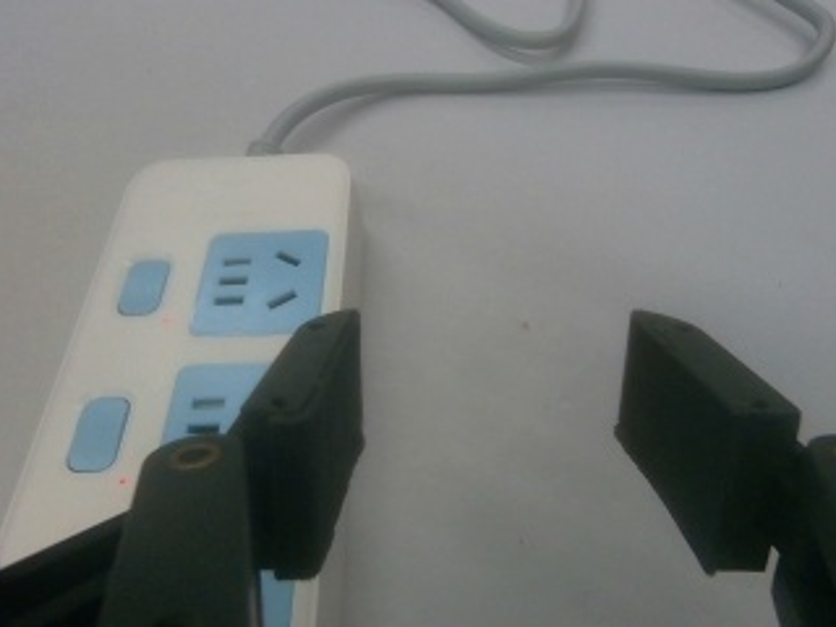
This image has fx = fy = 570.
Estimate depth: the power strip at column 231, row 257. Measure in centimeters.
roughly 16 cm
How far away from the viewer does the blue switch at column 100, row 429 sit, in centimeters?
roughly 13 cm
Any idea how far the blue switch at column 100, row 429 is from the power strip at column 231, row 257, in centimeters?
roughly 5 cm
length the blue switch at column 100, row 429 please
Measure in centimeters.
roughly 2 cm
